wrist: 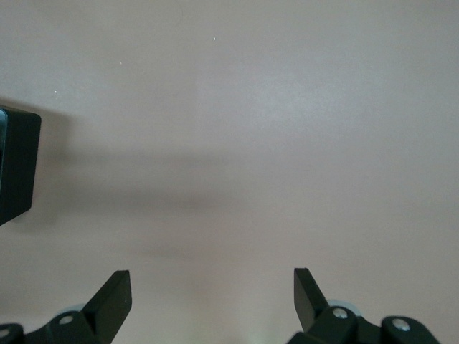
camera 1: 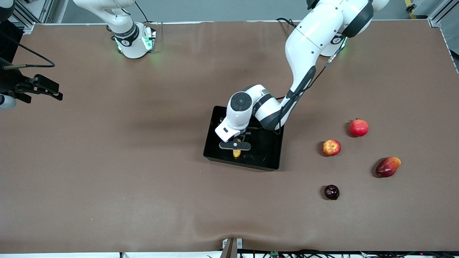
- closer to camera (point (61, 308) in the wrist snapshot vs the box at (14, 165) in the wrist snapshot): the box at (14, 165) in the wrist snapshot
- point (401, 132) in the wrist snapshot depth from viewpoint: 57.7 centimeters
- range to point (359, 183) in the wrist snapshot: 59.8 centimeters
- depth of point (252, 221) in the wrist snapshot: 62.0 centimeters
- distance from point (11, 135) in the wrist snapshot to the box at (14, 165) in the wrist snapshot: 6.0 centimeters
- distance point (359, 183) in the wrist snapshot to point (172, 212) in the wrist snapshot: 41.7 centimeters
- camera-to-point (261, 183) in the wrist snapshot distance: 60.6 centimeters
